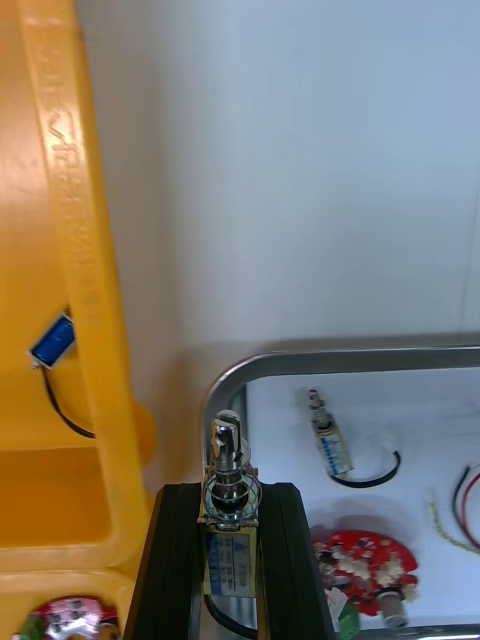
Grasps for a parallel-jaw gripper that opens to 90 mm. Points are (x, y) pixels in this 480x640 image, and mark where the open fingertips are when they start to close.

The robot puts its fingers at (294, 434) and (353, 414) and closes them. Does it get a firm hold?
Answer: Yes

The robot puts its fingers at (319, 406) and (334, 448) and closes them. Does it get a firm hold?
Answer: No

